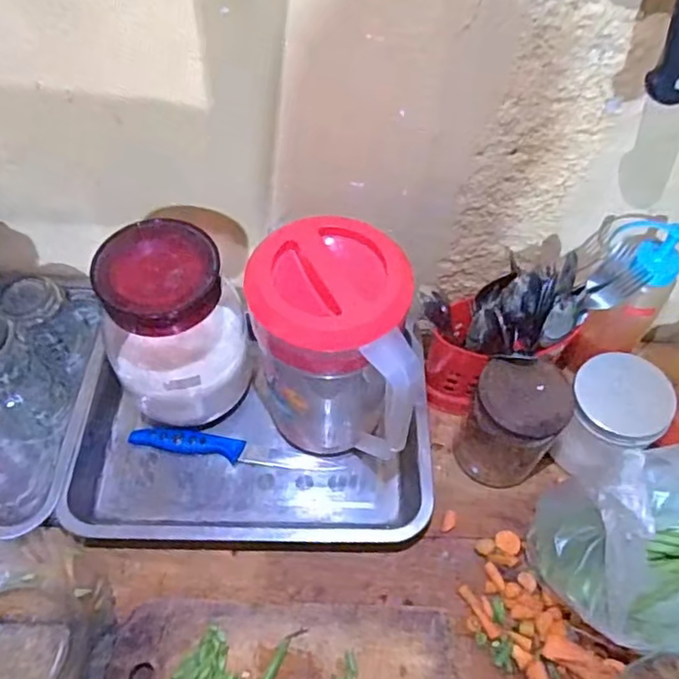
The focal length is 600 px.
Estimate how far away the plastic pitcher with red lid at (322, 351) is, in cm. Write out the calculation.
Edge pixels: (333, 215), (333, 456)
Physical span ~ 21.5 cm
Span in pixels = 456 - 215 = 241 px
Distance from the camera = focal length * physical span / span in pixels = 600 * 21.5 / 241 = 53.5 cm
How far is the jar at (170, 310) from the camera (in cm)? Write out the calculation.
Edge pixels: (170, 219), (170, 426)
Physical span ~ 19.6 cm
Span in pixels = 426 - 219 = 207 px
Distance from the camera = focal length * physical span / span in pixels = 600 * 19.6 / 207 = 56.8 cm
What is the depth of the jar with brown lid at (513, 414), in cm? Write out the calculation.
Edge pixels: (541, 359), (490, 487)
Physical span ~ 13.2 cm
Span in pixels = sqrt((541 - 490)**2 + (487 - 359)**2) = 138 px
Distance from the camera = focal length * physical span / span in pixels = 600 * 13.2 / 138 = 57.4 cm
